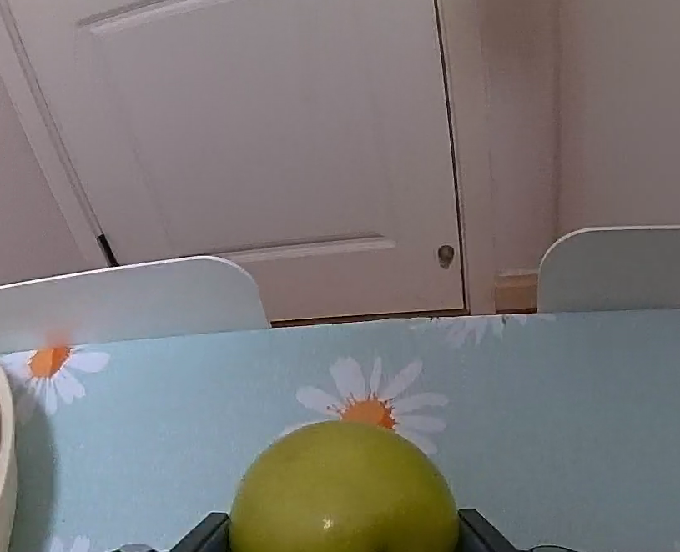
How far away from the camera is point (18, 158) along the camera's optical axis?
111.7 centimetres

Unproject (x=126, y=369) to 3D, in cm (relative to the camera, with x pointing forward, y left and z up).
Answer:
(23.9, 8.6, -3.6)

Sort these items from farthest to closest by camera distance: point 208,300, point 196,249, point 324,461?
point 196,249, point 208,300, point 324,461

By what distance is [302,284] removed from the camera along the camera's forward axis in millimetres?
1347

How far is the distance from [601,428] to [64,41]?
115.1 cm

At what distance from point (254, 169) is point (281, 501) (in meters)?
1.098

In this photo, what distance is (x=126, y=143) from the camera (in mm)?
1159

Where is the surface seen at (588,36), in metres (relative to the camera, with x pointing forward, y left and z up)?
(0.743, -0.323, 0.332)

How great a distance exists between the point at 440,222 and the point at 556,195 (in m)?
0.234

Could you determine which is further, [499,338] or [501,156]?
[501,156]

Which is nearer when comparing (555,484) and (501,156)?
(555,484)

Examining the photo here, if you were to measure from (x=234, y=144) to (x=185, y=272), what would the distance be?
962mm

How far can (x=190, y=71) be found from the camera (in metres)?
1.064

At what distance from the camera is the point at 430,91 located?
1.047 m

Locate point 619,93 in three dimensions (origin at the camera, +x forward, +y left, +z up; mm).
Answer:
(651, -318, 222)

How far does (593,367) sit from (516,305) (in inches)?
45.26

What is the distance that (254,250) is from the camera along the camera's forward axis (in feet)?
4.263

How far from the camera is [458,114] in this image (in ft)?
3.508

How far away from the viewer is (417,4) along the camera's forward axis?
956 mm

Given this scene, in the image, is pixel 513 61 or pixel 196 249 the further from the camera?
pixel 196 249

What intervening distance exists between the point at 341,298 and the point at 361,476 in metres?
1.240

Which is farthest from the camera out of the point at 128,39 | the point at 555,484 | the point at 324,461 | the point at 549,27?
the point at 128,39

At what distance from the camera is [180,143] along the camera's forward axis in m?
1.154
